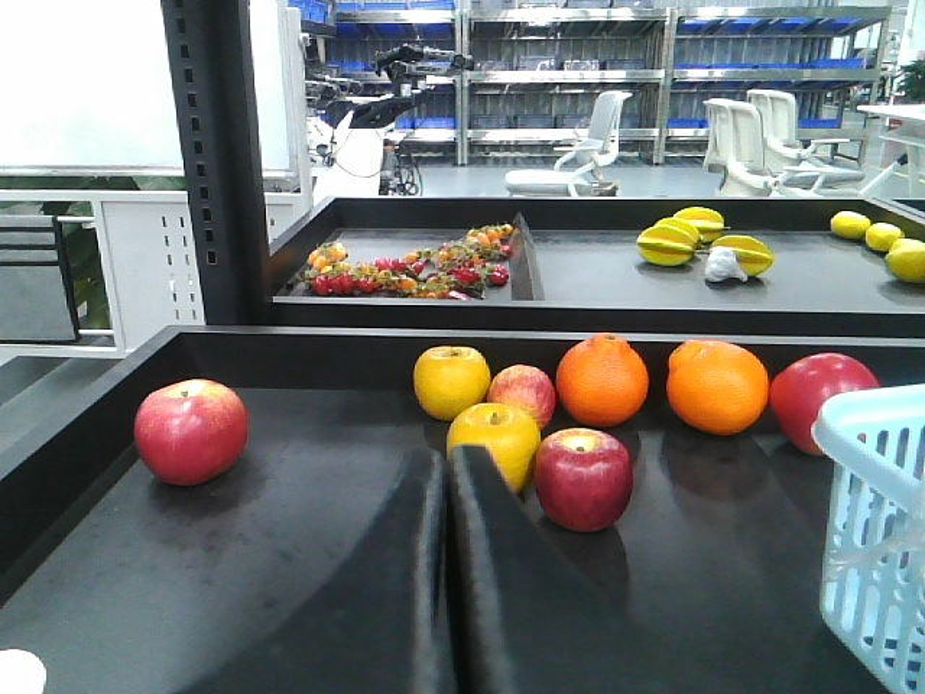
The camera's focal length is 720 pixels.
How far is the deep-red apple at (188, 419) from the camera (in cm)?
64.7
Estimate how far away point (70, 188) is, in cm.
157.6
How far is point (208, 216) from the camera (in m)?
0.84
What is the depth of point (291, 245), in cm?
124.8
